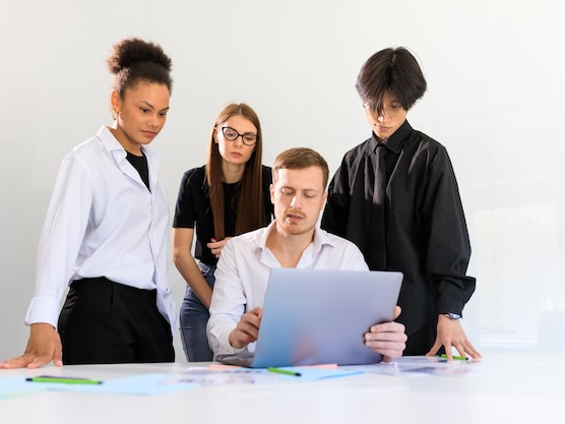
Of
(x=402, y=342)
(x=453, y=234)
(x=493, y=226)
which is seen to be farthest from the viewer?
(x=493, y=226)

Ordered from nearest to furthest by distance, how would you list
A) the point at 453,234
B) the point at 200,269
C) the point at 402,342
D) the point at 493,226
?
the point at 402,342, the point at 453,234, the point at 200,269, the point at 493,226

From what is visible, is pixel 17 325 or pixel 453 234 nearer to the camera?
pixel 453 234

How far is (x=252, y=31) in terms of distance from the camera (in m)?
3.89

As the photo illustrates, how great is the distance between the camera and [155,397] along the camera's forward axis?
85cm

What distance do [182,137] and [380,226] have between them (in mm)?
1982

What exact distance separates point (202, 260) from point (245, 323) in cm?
102

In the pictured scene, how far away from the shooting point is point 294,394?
904mm

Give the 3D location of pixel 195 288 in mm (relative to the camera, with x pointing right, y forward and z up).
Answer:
(-315, 2354, -276)

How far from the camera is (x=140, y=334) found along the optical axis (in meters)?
1.89

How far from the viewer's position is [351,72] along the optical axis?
3784mm

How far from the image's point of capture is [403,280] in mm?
1993

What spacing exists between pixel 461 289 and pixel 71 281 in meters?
1.12

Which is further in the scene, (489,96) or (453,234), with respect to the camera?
(489,96)

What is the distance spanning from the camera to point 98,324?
182cm

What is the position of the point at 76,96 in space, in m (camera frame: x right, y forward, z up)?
(-1.24, 3.92, 0.70)

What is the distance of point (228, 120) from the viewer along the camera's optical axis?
7.83 feet

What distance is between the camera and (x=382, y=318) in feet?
4.82

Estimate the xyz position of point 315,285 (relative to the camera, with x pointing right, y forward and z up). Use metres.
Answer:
(0.07, 1.31, -0.15)

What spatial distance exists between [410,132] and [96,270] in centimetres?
110

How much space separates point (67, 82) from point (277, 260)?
2547mm

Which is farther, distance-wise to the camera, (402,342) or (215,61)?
(215,61)

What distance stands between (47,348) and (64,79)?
2.79 m
